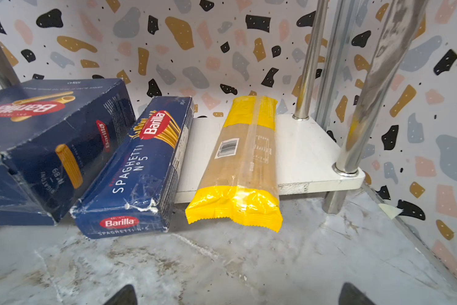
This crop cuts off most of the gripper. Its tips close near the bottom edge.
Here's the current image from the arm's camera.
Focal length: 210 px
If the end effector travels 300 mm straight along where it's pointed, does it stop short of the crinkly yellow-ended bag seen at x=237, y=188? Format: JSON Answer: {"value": false}
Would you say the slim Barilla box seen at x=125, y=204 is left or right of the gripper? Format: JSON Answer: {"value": "left"}
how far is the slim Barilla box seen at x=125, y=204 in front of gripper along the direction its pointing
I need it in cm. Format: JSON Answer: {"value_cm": 7.3}
